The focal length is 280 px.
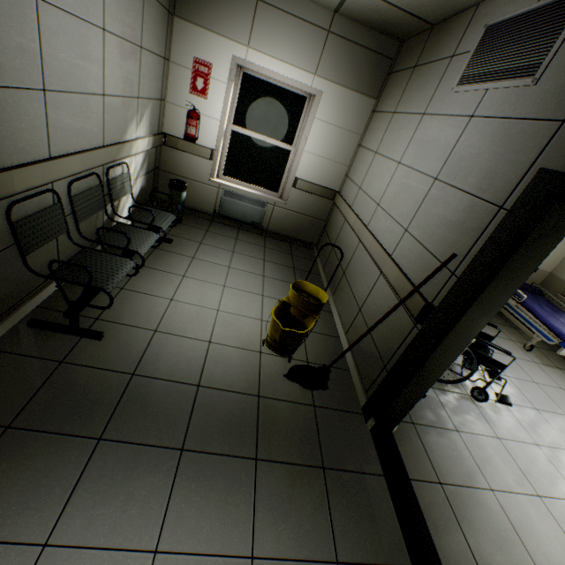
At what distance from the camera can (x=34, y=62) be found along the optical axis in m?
1.81

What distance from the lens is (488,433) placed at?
2865mm

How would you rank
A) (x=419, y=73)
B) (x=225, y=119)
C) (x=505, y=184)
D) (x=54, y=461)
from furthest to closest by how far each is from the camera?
(x=225, y=119) → (x=419, y=73) → (x=505, y=184) → (x=54, y=461)

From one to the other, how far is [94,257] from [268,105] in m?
3.51

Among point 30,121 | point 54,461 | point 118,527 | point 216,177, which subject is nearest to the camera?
point 118,527

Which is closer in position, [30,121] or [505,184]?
[505,184]

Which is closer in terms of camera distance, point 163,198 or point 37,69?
point 37,69

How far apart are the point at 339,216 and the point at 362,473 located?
3.54 m

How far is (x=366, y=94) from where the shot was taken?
4234 millimetres

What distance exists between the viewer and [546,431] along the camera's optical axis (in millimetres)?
3174

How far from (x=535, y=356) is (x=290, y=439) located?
488 cm

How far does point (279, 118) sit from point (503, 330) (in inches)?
214

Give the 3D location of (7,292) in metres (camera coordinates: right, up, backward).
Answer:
(-2.02, -0.07, -2.08)

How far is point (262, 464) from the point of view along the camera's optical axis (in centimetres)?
193

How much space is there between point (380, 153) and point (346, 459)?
11.4 ft

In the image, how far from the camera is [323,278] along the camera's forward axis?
4531mm

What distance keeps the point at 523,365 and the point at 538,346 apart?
1.20m

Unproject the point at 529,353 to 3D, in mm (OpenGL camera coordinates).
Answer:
(4122, -1187, -4719)

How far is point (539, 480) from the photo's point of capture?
8.41 feet

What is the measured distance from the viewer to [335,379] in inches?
111

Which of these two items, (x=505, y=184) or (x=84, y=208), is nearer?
(x=505, y=184)

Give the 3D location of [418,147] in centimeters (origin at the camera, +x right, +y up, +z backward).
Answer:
(136, 135, -283)

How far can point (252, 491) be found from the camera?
178 centimetres
